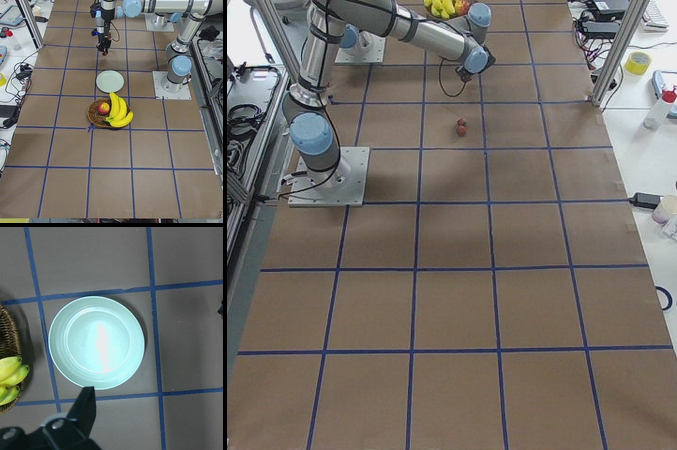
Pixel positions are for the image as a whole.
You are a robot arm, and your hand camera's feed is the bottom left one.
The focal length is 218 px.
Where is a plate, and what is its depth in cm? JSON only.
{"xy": [97, 381], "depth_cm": 47.6}
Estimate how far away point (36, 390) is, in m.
0.498
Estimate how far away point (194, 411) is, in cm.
50.5
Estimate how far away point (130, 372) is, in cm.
46.4
